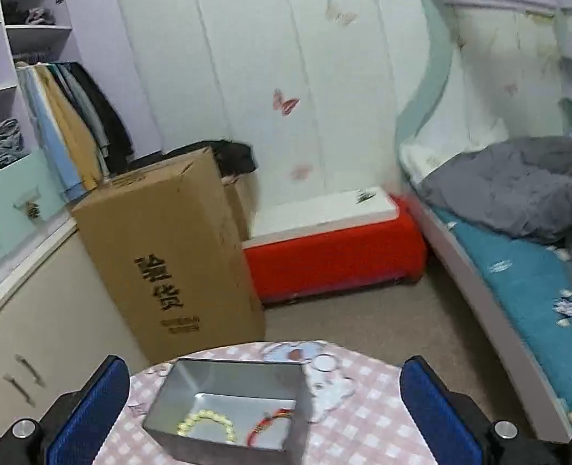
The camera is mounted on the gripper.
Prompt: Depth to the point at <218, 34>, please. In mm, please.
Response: 1314 millimeters.

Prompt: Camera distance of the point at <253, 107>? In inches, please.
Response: 58.2 inches.

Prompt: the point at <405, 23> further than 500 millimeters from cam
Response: Yes.

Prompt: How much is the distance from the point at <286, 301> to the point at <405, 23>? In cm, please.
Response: 146.6 centimeters.

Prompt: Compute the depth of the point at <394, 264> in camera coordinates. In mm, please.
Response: 1440 millimeters.

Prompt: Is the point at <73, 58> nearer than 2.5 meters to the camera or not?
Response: Yes.

